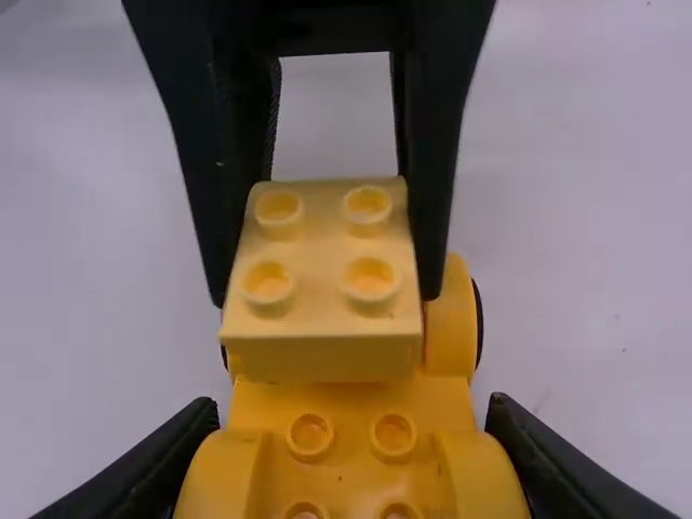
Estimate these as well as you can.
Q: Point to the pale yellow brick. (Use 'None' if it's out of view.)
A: (325, 293)
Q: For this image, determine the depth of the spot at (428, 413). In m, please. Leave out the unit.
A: 0.087
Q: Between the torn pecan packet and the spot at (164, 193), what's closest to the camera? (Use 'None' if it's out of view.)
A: None
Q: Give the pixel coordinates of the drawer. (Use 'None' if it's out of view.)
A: None
